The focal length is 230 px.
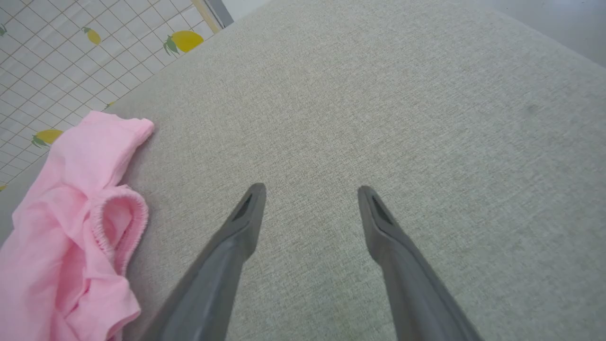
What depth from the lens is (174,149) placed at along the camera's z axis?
214 mm

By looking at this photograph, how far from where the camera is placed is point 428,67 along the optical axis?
0.587 ft

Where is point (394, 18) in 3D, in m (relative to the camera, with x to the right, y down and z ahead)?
(0.085, -0.143, 0.219)

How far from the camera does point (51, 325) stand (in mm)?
135

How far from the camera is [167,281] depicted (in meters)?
0.156

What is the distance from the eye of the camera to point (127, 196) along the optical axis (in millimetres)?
171

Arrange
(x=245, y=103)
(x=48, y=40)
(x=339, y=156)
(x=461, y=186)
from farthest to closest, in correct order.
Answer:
(x=48, y=40), (x=245, y=103), (x=339, y=156), (x=461, y=186)

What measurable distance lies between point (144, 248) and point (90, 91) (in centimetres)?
84.2

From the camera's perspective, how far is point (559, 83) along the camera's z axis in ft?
0.477

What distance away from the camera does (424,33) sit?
0.199 metres

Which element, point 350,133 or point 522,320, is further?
point 350,133

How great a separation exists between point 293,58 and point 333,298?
0.678ft

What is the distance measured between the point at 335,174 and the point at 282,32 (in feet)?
0.638

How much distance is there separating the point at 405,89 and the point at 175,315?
18.5 centimetres

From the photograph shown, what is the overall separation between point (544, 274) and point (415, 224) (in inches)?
2.26

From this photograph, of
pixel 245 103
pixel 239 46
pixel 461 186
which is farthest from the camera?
pixel 239 46

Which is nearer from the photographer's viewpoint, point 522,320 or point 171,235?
point 522,320

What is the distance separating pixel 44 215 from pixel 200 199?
0.374 ft

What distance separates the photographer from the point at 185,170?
19.6 cm

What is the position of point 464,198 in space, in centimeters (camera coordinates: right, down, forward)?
(9.0, 1.6, 13.0)

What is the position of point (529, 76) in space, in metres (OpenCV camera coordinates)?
(0.153, -0.063, 0.154)

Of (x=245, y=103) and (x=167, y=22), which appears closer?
(x=245, y=103)

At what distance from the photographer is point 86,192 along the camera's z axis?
0.600 feet
